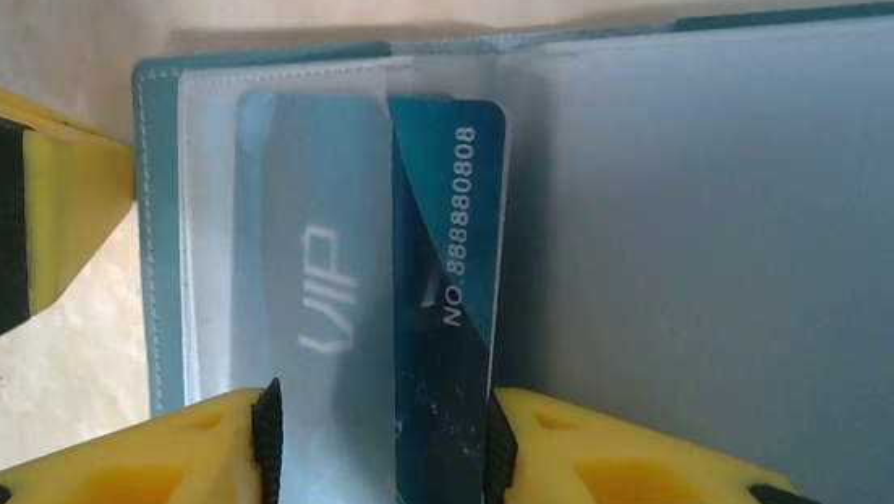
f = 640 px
[request] If the image were wrongly displayed as its mirror image, which way would one look from the teal wallet @ (154, 253) to find the blue credit card @ (444, 253), right or left?
[reply] Left
[request] Would moving the gripper left in the camera's view bring it closer to the teal wallet @ (154, 253)?
[reply] Yes
